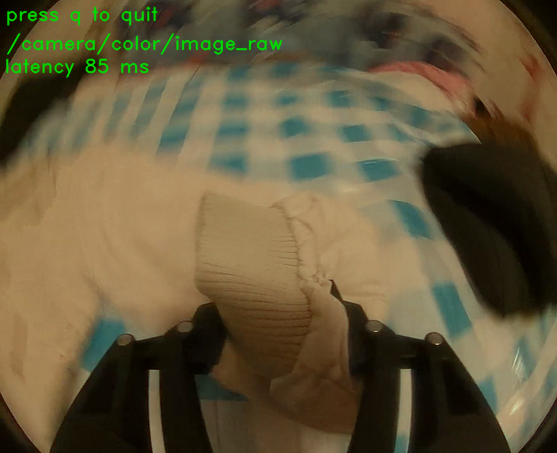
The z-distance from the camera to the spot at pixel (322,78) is 41.5cm.
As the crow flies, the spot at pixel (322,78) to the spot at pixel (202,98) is 29.0cm.
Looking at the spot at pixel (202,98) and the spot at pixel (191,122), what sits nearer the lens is the spot at pixel (191,122).
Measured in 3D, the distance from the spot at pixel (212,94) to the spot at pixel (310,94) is 21.8cm.
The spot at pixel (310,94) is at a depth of 38.3cm.
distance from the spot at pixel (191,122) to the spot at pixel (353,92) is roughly 35.1cm
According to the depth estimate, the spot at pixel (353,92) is 38.7cm from the camera.
